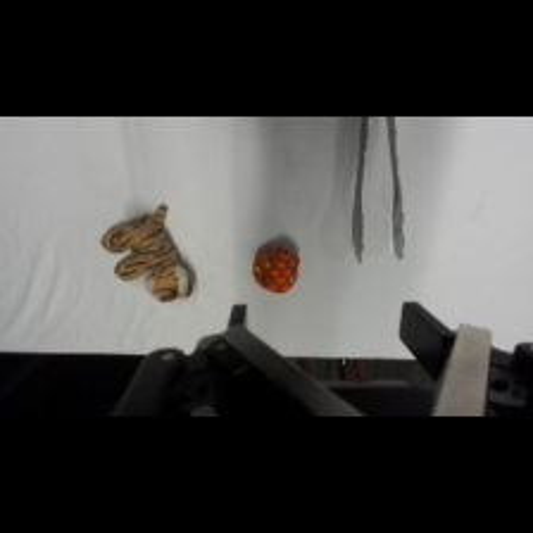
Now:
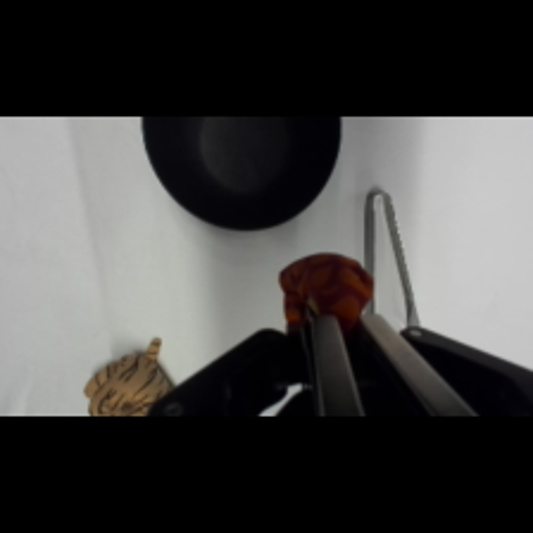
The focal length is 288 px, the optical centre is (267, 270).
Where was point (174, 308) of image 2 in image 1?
[180, 176]
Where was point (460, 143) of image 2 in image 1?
out of view
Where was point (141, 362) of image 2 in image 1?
[148, 220]
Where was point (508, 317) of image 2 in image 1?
[491, 221]
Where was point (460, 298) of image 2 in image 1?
[447, 196]
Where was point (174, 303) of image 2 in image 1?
[180, 171]
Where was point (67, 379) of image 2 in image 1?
[87, 234]
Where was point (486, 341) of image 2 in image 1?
[466, 243]
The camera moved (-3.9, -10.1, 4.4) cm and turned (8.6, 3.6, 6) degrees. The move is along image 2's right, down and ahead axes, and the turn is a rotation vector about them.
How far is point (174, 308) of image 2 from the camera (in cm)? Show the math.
Same point in image 1: (180, 176)
Lens distortion: small
Without the rotation = (180, 176) rotated by (-8.6, -3.6, -6) degrees = (156, 231)
Disparity in y = 231 - 308 = -77 px
Pixels from centre = 231 - 270 = -39 px
Depth = (focal length · move down - pixels from centre · move ahead) / disparity = (288 · (-10.1) - (-39) · 4.4) / (-77) = (-2908.8 - (-171.6)) / (-77) = -2737.2 / (-77) = 35.5 cm
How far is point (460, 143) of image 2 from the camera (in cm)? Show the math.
Same point in image 1: out of view, so can't triangulate
Depth ≈ 32.7 cm
